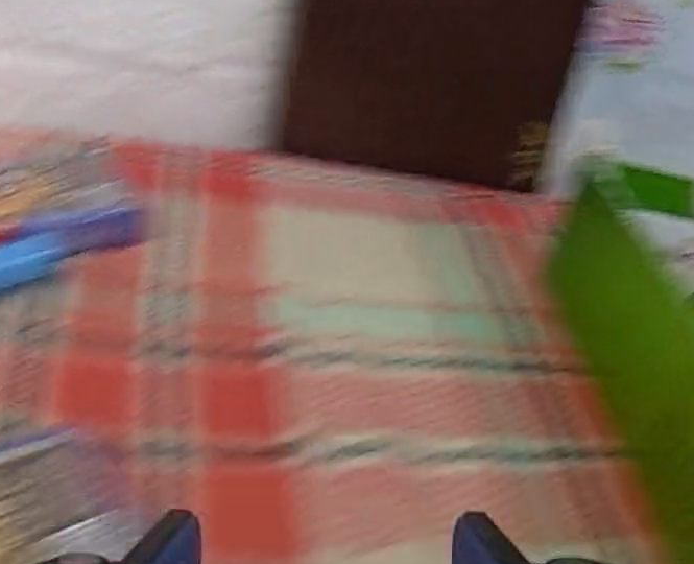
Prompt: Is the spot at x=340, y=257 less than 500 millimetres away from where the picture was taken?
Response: Yes

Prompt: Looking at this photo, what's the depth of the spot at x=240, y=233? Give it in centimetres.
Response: Approximately 35.8 centimetres

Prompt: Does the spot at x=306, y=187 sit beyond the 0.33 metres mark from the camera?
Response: Yes

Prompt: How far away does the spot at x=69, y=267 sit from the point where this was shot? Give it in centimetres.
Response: Approximately 30.7 centimetres

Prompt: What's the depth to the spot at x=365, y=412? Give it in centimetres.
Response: Approximately 27.3 centimetres

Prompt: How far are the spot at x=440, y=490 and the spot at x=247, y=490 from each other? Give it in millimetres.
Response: Approximately 64 millimetres

